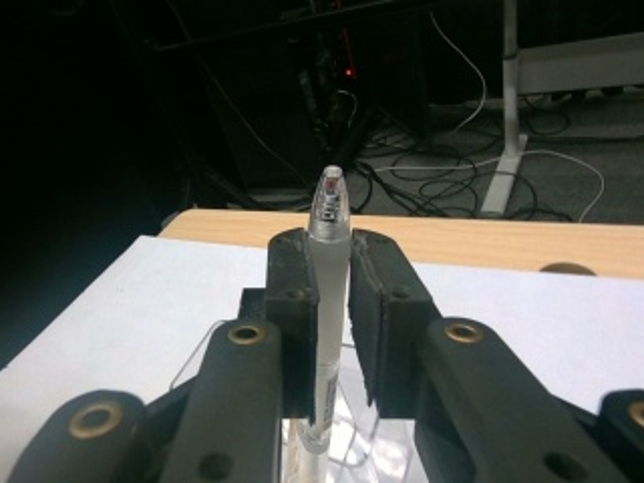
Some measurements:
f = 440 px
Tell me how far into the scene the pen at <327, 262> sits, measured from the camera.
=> roughly 99mm
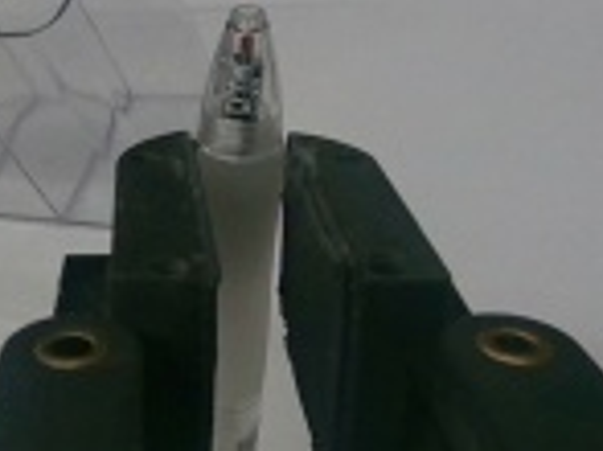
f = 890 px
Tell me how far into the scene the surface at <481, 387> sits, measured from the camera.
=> roughly 70mm
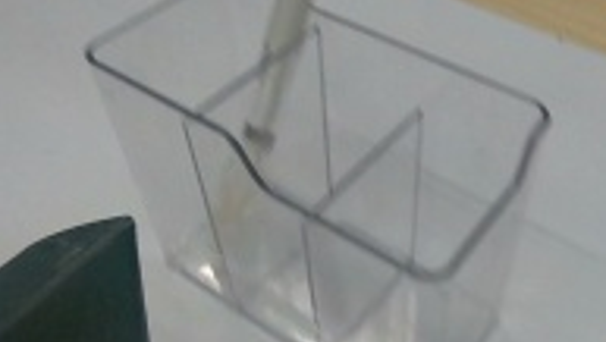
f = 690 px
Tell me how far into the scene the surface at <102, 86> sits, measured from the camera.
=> roughly 217mm
